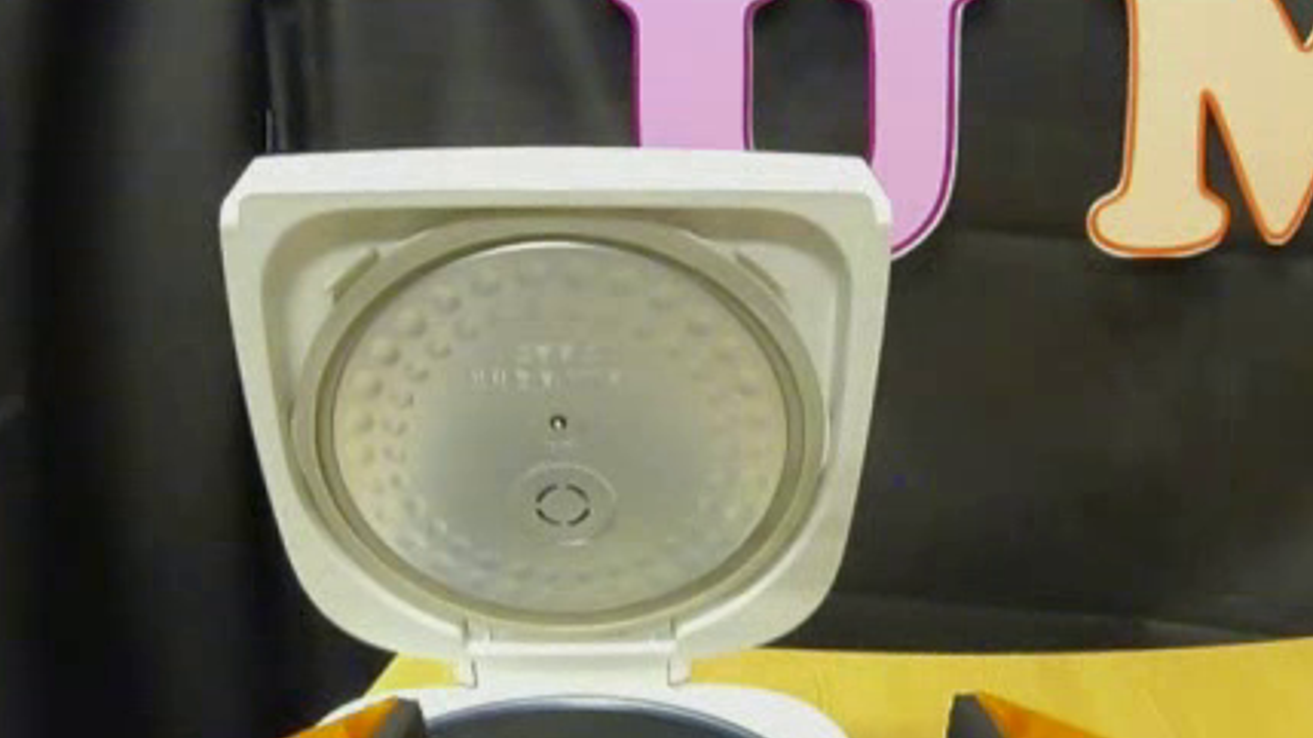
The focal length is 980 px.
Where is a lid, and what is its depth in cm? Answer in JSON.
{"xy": [549, 329], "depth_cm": 32.9}
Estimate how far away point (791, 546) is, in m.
0.364
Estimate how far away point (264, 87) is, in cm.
73.6
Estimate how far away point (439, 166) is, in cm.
31.0
